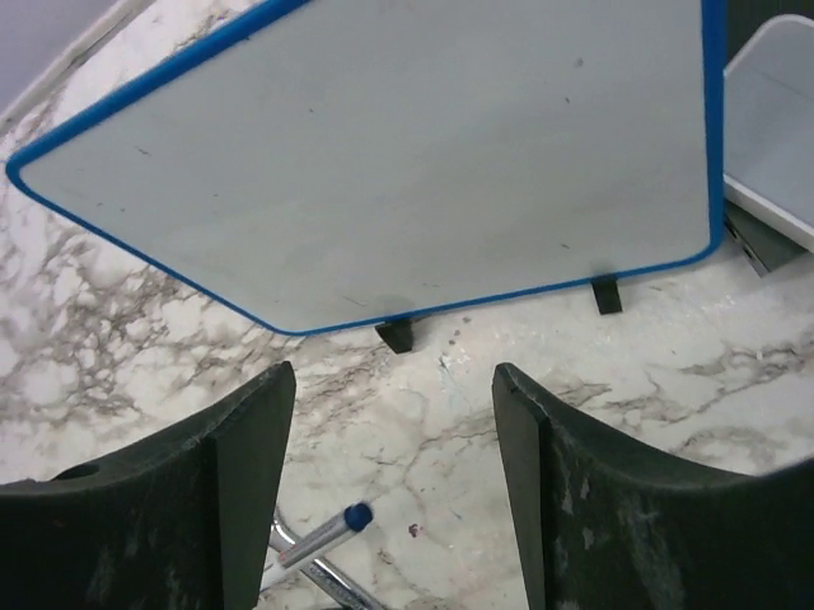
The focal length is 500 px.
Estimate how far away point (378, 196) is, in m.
0.23
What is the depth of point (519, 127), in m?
0.19
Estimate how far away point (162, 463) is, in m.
0.08
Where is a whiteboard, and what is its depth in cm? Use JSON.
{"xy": [360, 162], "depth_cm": 21.1}
